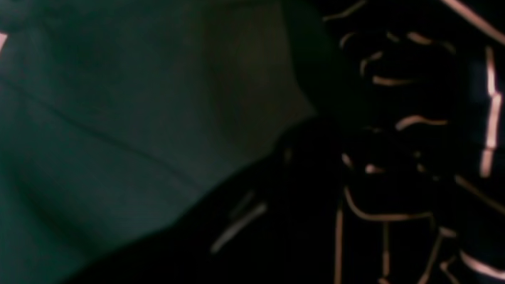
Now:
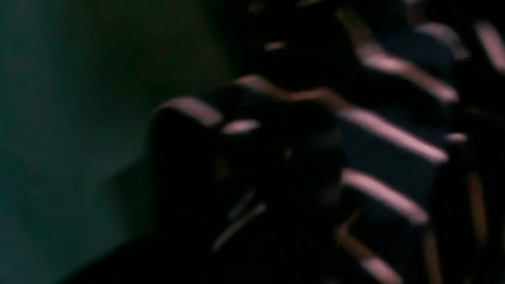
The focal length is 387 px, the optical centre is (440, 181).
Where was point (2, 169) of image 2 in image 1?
[180, 177]
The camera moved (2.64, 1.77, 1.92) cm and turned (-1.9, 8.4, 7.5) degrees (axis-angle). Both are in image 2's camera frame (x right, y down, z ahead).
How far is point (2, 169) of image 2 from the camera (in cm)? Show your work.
Match in image 1: (180, 177)
Lens distortion: too large to triangulate
Depth by eye: about 17.5 cm
